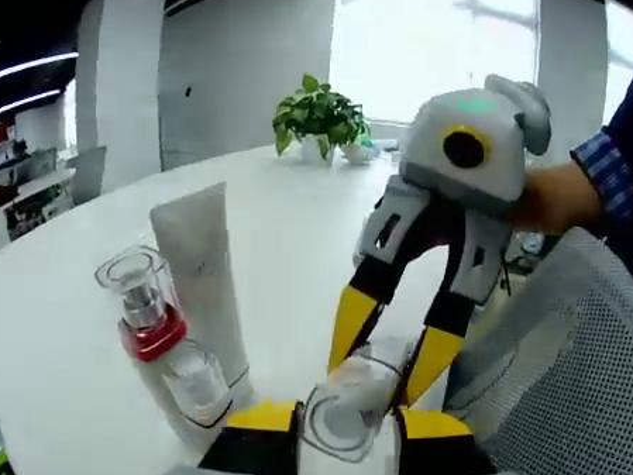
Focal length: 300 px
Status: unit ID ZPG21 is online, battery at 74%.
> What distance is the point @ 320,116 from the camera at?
41.7 in
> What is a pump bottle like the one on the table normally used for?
Dispensing liquid or lotion
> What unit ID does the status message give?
ZPG21
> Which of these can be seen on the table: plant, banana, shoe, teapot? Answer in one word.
Plant
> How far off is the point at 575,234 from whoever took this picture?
7.4 in
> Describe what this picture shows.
A hand-held gripper with yellow-tipped fingers is being used over a white table that holds a tube, a bottle and some green leafy plants, in a bright indoor room.
